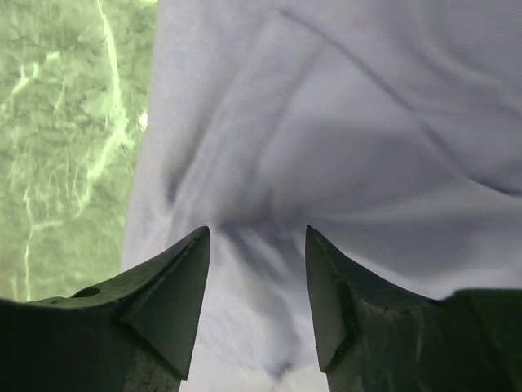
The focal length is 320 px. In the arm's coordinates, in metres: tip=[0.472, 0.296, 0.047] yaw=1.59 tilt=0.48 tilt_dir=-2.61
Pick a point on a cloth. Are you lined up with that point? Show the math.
Cloth: pixel (361, 120)
Spot straight below the gripper: (265, 216)
Error right in the picture ≈ 0.042 m
Error up in the picture ≈ 0.051 m
Picture right, in the arm's axes = (cos(yaw), sin(yaw)) = (cos(1.59), sin(1.59)) = (-0.019, 1.000)
Picture up, in the arm's axes = (-sin(yaw), cos(yaw)) = (-1.000, -0.019)
Move = error right × picture right + error up × picture up = 0.042 × (-0.019, 1.000) + 0.051 × (-1.000, -0.019) = (-0.052, 0.041) m
Target = tip + move = (0.472, 0.296) + (-0.052, 0.041) = (0.420, 0.337) m
Distance to move = √((-0.052)² + 0.041²) = 0.066 m
Lined up (within 0.02 m)? 0.066 ≥ 0.02, so no
